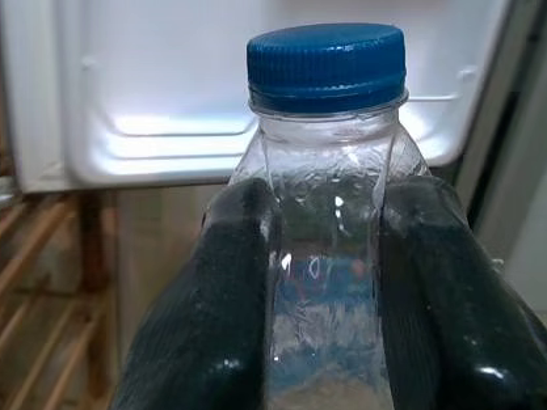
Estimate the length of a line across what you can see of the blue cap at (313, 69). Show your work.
Actual size ≈ 2.7 cm
Edges: (248, 73), (405, 65)
Size in the image = sqrt((405 - 248)^2 + (73 - 65)^2) = 157 px
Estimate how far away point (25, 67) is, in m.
0.340
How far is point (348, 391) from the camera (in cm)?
10.4
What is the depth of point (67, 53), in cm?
35.9
